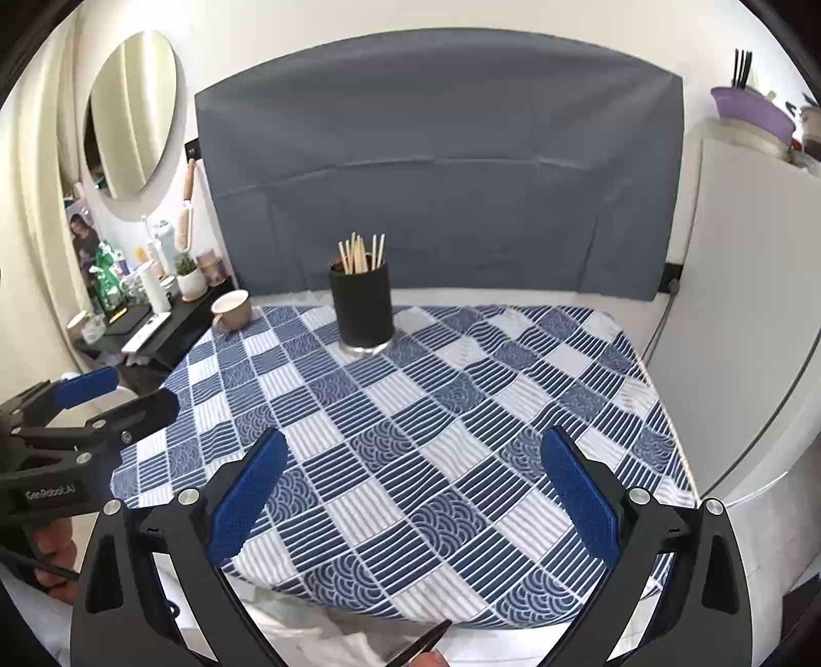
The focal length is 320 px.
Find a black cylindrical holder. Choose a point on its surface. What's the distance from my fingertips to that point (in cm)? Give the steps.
Where the fingertips would meet: at (411, 428), depth ≈ 12.9 cm
Black cylindrical holder: at (363, 307), depth ≈ 52.9 cm
Forward = object depth - fingertip depth = 52.9 - 12.9 = 40.0 cm
Right of the fingertips ≈ -7.8 cm
Down from the fingertips ≈ -9.4 cm
Total distance = sqrt(forward^2 + right^2 + down^2) = sqrt(40.0^2 + (-7.8)^2 + (-9.4)^2) = 41.8 cm
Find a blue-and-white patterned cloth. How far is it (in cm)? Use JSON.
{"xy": [414, 503], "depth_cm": 34.6}
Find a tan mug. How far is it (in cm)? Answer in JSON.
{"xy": [232, 309], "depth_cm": 63.9}
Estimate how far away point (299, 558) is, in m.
0.284
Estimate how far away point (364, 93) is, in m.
0.488
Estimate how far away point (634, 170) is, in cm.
48.5
